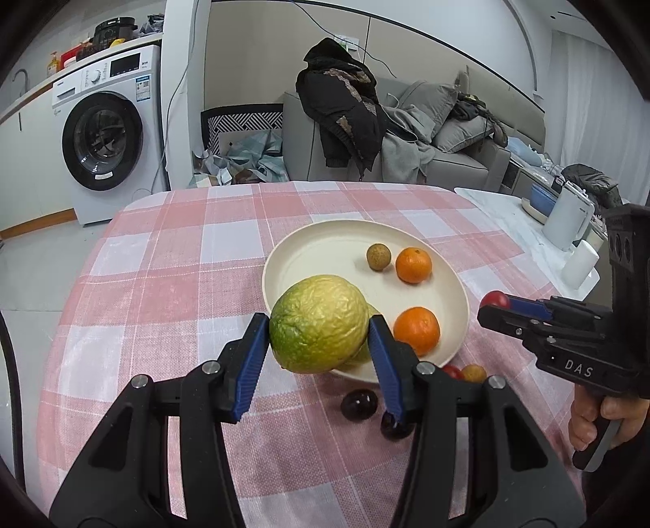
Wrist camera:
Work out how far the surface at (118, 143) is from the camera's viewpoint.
0.819 m
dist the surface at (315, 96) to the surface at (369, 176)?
0.410 m
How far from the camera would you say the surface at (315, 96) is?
0.791 m
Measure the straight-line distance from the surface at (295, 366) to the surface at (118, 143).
1.321 m
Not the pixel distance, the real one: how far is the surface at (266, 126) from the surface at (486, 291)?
1.570 m
